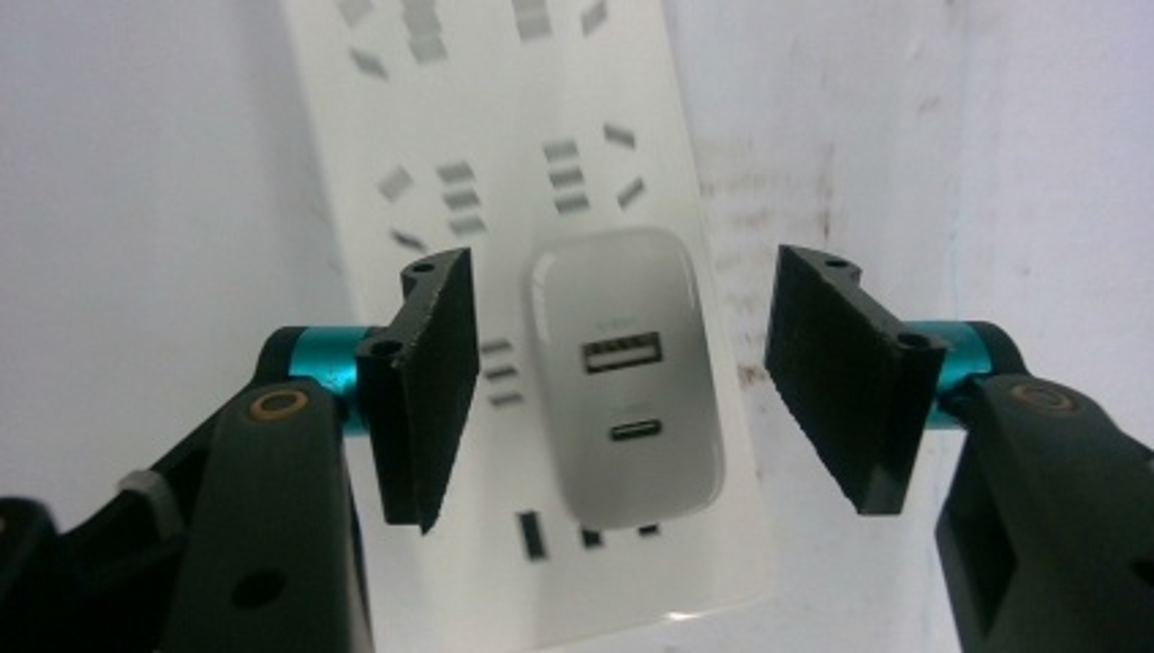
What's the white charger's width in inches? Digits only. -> 1.6
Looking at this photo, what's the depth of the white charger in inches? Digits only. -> 5.5
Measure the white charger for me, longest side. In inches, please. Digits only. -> 2.8
